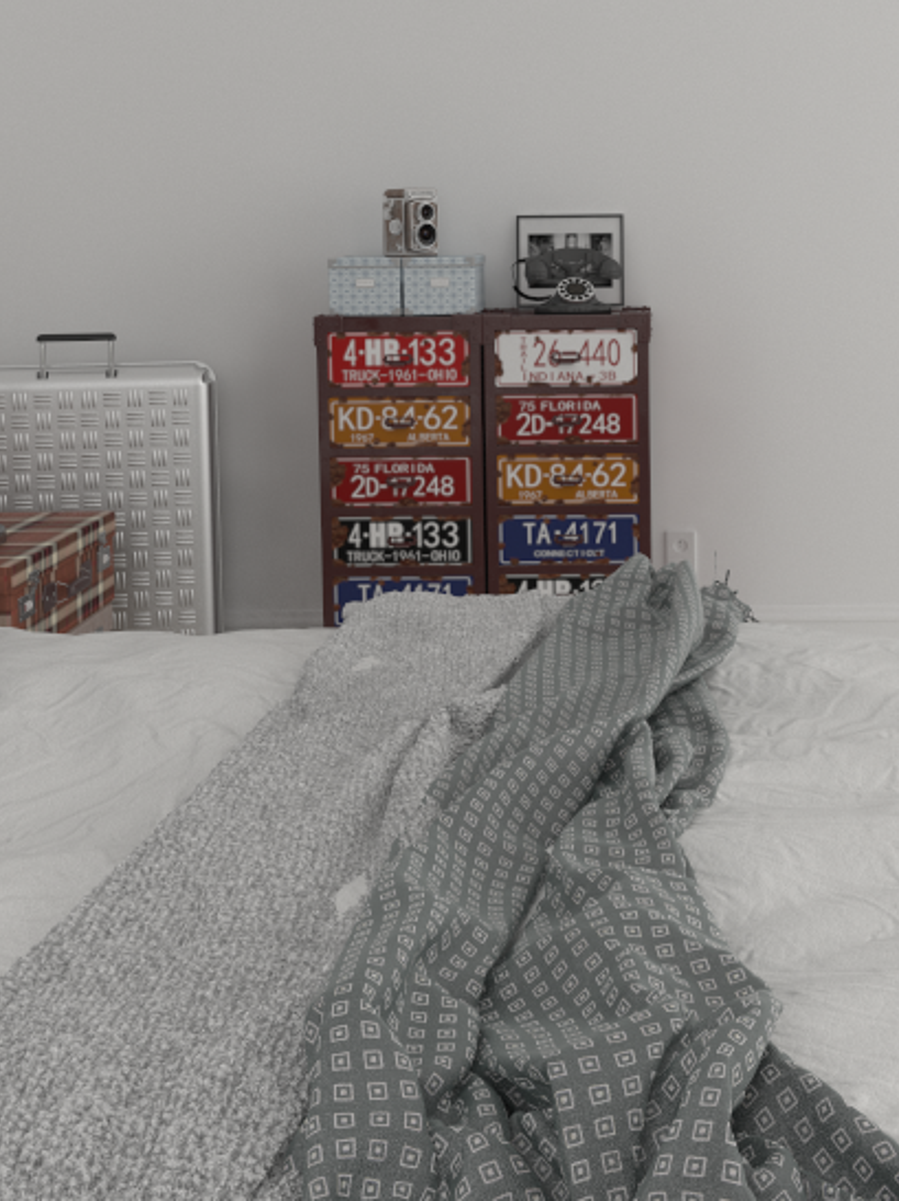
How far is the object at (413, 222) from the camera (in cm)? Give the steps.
Endpoints: (410, 188), (410, 256)
True size ≈ 15.5 cm
Size in pixels = 256 - 188 = 68 px
Focal length ≈ 1950 px
Distance from the camera = focal length × true size / size in pixels = 1950 × 15.5 / 68 = 444.5 cm
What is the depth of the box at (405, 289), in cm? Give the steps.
Endpoints: (329, 285), (482, 285)
True size ≈ 35.4 cm
Size in pixels = 482 - 329 = 153 px
Distance from the camera = focal length × true size / size in pixels = 1950 × 35.4 / 153 = 451.2 cm
